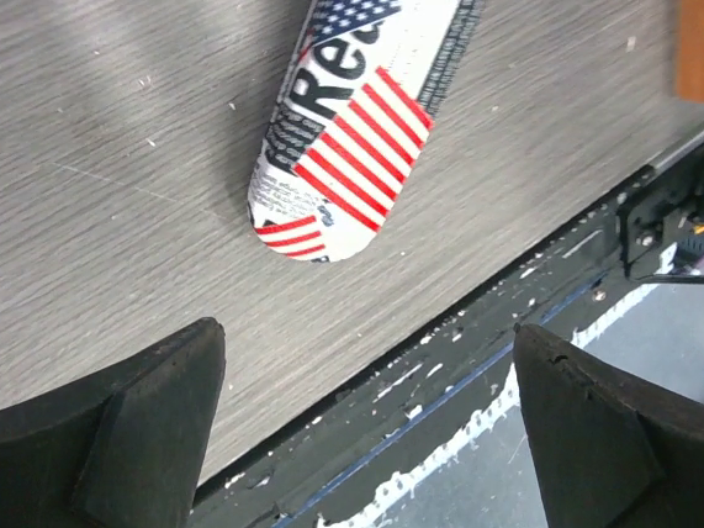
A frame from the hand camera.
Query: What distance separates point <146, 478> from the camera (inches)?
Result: 3.9
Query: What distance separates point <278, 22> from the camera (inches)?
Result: 8.3
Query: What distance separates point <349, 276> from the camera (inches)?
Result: 11.2
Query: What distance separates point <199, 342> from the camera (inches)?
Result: 5.1
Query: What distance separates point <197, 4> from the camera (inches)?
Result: 7.7
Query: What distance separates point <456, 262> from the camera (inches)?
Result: 12.7
